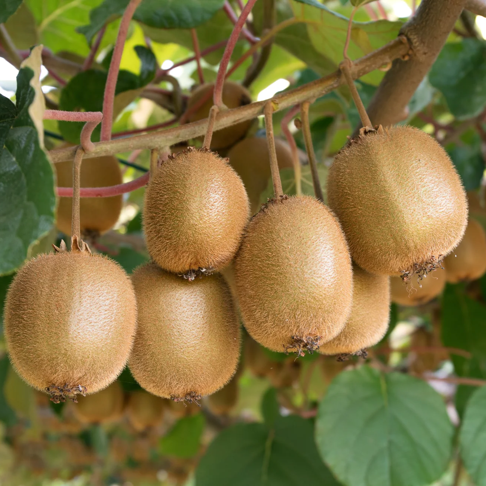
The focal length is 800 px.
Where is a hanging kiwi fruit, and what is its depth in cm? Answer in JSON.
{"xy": [70, 317], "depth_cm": 30.0}
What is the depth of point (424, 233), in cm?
31.9
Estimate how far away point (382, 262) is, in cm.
33.0
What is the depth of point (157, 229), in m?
0.328
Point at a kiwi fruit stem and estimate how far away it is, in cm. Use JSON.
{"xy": [311, 149], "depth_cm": 36.9}
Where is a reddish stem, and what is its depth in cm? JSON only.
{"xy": [106, 189], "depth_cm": 36.7}
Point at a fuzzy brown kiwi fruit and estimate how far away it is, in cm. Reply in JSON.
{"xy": [294, 276], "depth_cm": 31.1}
